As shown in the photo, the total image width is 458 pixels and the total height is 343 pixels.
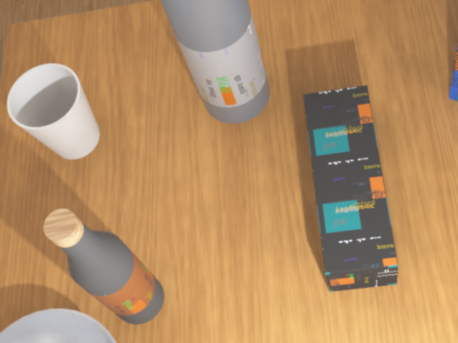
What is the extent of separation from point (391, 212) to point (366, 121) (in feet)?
0.36

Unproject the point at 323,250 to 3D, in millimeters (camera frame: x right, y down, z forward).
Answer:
(97, 82, 736)

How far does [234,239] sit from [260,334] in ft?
0.38

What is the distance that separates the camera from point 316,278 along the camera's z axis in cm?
79.2

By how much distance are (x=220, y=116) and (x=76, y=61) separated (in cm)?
23.9

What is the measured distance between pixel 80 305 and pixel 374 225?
1.152 feet

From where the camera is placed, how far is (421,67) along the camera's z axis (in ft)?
2.90

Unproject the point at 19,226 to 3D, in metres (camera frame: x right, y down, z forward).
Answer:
(-0.262, 0.069, 0.892)

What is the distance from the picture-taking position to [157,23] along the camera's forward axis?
994 millimetres

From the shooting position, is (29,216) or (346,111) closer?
(346,111)

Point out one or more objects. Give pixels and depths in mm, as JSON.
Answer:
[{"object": "bottle", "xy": [106, 268], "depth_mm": 673}]

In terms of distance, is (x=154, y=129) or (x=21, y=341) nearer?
(x=21, y=341)

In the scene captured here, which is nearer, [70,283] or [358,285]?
[358,285]

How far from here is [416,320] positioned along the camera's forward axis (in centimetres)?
75.2

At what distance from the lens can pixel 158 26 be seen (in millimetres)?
991

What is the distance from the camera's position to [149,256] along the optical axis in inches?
33.13

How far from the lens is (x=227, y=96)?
843mm

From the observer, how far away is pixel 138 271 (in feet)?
2.39
